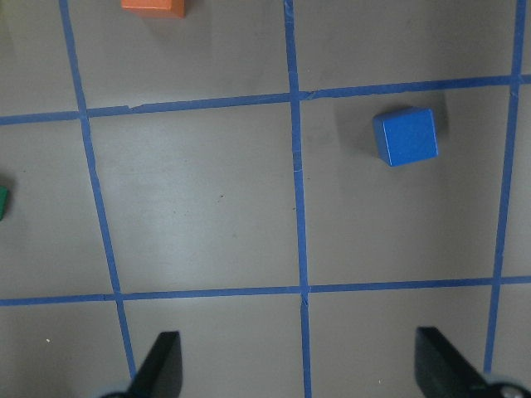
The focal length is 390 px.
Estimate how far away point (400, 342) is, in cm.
51.0
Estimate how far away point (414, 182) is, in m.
0.45
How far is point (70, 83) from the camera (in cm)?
44.0
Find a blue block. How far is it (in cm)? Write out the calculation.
Location: (404, 133)
Endpoints: (377, 142), (434, 130)
Apparent span = sqrt((434 - 377)**2 + (142 - 130)**2) = 58 px
True span ~ 5.7 cm
Depth = focal length * true span / apparent span = 390 * 5.7 / 58 = 38.3 cm
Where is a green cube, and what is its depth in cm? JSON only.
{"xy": [4, 191], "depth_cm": 47.4}
